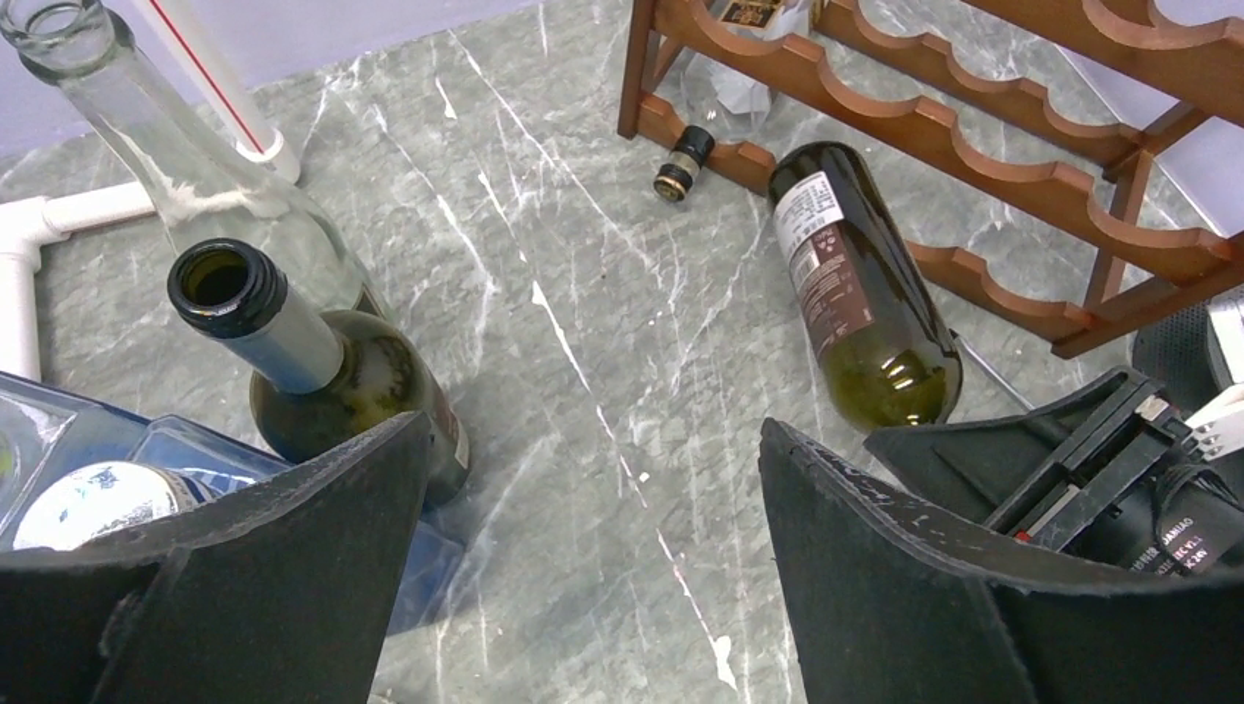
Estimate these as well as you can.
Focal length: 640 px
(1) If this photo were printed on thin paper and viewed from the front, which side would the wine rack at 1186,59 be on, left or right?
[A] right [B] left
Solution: A
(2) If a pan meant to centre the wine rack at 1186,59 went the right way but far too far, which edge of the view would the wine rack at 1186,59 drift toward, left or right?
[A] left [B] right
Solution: A
